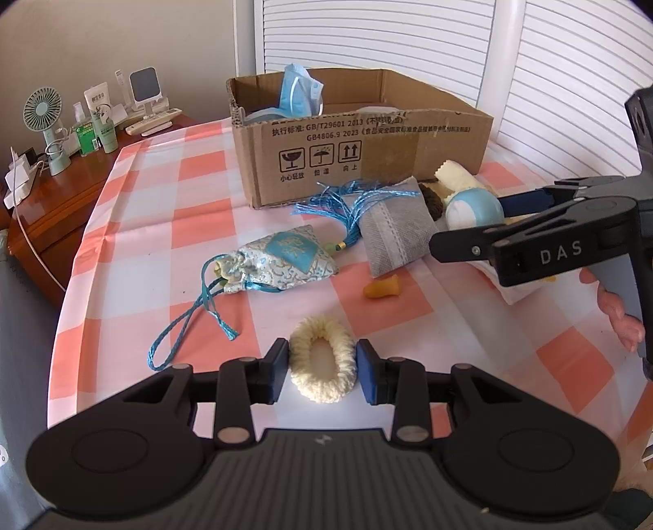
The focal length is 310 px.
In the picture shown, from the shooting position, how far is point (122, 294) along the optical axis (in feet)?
0.607

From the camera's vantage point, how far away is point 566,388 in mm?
139

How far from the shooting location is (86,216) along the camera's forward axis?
1.339 feet

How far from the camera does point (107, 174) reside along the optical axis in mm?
419

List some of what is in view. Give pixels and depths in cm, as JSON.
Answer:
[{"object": "cardboard box", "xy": [367, 151], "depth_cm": 23.6}, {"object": "orange earplug", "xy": [384, 288], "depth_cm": 18.8}, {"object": "pink-and-white checked tablecloth", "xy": [163, 204], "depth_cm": 25.7}, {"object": "brocade pouch", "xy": [282, 257], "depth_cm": 18.4}]

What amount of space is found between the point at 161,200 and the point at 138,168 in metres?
0.103

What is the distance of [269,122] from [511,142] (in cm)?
42.8

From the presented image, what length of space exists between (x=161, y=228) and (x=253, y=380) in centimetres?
19.4

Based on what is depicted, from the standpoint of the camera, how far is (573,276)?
0.204 m

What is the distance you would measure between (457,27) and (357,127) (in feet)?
1.379

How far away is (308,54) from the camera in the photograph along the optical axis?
66.0 centimetres

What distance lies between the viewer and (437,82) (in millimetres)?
475

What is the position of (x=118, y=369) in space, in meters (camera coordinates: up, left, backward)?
(-0.059, 0.125, -0.148)

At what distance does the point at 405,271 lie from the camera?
0.676 feet

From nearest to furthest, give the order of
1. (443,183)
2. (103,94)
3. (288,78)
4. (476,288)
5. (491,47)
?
(476,288)
(443,183)
(288,78)
(491,47)
(103,94)

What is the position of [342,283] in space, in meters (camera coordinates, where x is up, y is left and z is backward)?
(-0.008, -0.012, -0.199)

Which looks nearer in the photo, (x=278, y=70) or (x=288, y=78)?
(x=288, y=78)

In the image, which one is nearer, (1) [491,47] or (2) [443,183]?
(2) [443,183]
